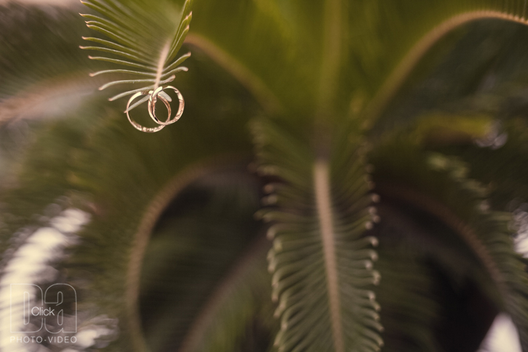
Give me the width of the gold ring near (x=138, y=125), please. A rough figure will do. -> Approximately 21 millimetres.
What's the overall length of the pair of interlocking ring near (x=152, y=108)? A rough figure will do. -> Probably 26 millimetres.
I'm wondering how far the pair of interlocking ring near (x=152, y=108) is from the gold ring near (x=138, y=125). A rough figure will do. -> Best guess: 26 millimetres.
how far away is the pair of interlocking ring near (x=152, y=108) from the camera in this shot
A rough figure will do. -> The depth is 214 millimetres.
